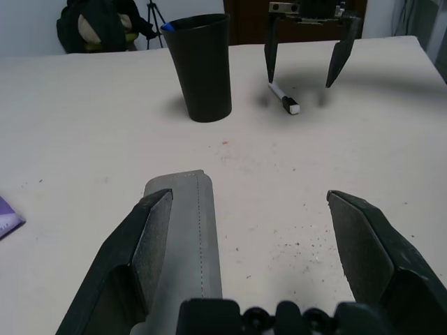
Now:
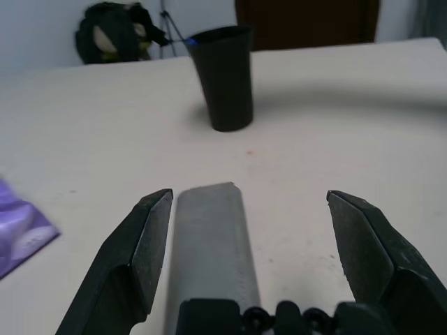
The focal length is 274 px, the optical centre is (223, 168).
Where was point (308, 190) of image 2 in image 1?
[279, 180]
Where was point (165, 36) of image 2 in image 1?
[153, 29]
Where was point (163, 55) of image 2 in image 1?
[150, 47]
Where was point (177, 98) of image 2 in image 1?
[156, 89]
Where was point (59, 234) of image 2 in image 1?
[23, 222]
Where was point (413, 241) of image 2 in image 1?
hidden
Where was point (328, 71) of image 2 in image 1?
[309, 65]
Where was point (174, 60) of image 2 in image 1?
[158, 50]
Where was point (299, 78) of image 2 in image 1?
[280, 71]
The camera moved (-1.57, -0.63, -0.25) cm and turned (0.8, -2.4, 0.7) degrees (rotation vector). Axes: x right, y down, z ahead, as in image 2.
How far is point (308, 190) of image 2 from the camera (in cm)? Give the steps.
Match in image 1: (279, 180)
Lens distortion: small
Without the rotation = (279, 180) rotated by (-0.8, 2.4, -0.7) degrees = (291, 183)
Disparity in x = 291 - 308 = -17 px
Pixels from centre = 291 - 223 = 68 px
Depth = (focal length * move right - pixels from centre * move ahead) / disparity = (274 * (-1.57) - 68 * (-0.25)) / (-17) = (-430.18 - (-17)) / (-17) = -413.18 / (-17) = 24.3 cm
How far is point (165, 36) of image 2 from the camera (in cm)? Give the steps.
Match in image 1: (153, 29)
Lens distortion: small
Without the rotation = (153, 29) rotated by (-0.8, 2.4, -0.7) degrees = (164, 36)
Disparity in x = 164 - 165 = -1 px, too small to triangulate
Depth ≈ 178.4 cm
